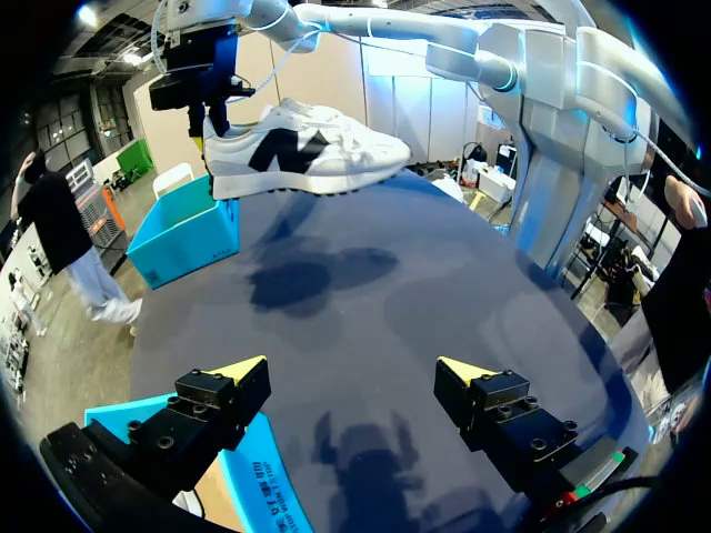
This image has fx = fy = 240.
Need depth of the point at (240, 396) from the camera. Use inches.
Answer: About 2.9 in.
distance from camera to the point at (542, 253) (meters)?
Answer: About 0.681 m.
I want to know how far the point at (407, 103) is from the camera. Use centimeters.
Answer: About 197.5 cm.
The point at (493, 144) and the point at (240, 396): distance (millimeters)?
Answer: About 3306 mm.
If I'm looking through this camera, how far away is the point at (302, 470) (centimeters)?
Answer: About 22.5 cm.
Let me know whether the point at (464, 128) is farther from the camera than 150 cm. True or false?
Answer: True.
